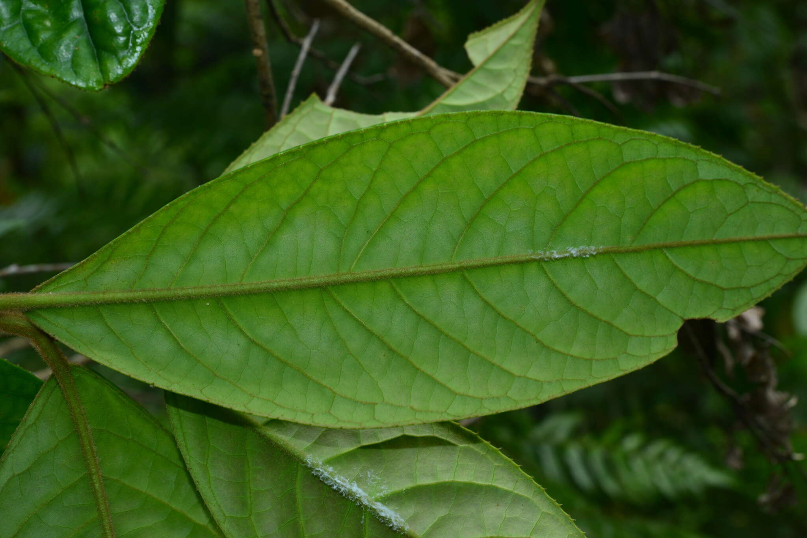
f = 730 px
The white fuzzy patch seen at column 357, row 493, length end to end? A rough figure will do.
Somewhere around 22 millimetres.

